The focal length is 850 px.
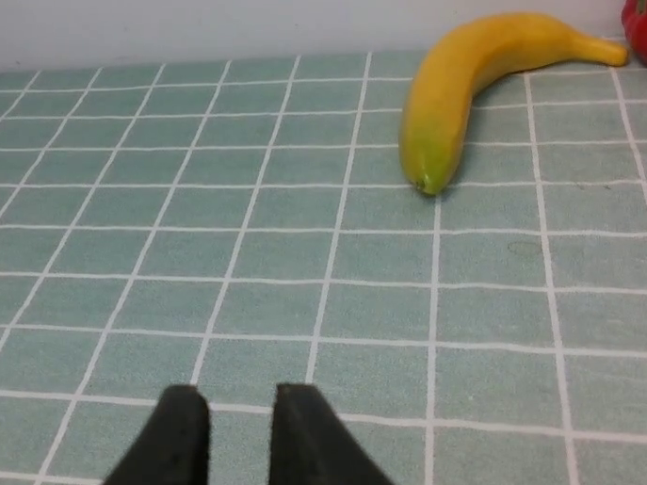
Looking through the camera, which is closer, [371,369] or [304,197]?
[371,369]

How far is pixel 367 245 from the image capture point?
15.72 inches

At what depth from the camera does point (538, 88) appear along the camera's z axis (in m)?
0.500

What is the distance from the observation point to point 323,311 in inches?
14.41

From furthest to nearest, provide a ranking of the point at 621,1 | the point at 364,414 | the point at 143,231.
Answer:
1. the point at 621,1
2. the point at 143,231
3. the point at 364,414

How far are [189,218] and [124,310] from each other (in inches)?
2.79

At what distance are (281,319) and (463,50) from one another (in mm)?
196

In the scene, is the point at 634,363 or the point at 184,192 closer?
the point at 634,363

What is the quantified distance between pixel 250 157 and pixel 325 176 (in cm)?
4.7

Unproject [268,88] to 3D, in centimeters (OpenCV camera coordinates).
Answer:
(-3.4, -9.6, 52.8)

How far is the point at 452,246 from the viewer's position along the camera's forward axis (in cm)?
39.4

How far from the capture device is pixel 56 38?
0.567 metres

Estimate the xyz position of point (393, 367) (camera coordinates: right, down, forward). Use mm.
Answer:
(27, 49, 338)

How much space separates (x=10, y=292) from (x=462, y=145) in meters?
0.231

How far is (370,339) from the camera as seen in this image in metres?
0.351

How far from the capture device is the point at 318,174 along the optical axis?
448 mm

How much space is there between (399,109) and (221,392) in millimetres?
226

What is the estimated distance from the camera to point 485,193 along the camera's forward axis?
1.393 ft

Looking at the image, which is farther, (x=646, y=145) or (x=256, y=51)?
(x=256, y=51)

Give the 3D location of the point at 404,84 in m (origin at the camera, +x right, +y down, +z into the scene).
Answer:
(0.048, -0.095, 0.518)

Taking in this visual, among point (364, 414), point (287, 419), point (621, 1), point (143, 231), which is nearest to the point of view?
point (287, 419)

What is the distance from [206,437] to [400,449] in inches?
8.52

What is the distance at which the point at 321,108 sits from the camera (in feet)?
1.651
